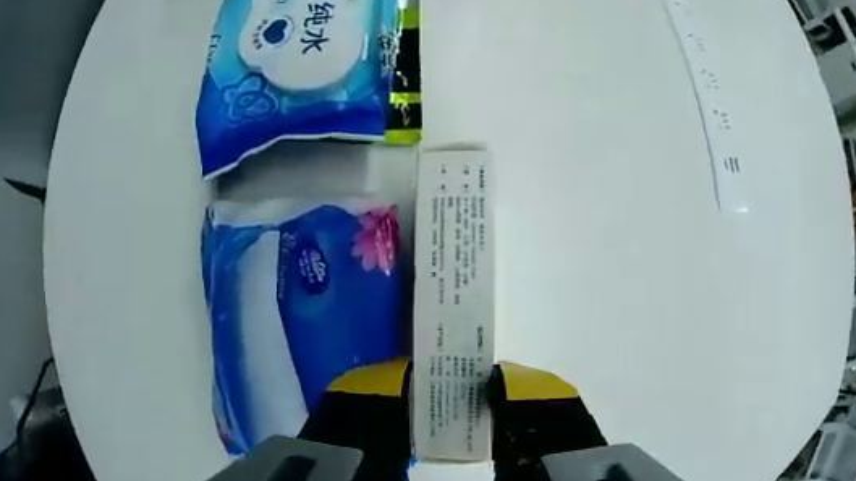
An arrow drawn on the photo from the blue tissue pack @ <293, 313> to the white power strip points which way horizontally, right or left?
right

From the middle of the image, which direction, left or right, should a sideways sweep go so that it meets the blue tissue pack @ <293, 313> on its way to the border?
left

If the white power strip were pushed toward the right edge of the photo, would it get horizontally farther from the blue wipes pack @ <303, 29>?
yes

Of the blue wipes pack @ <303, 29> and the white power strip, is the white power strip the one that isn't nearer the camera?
yes

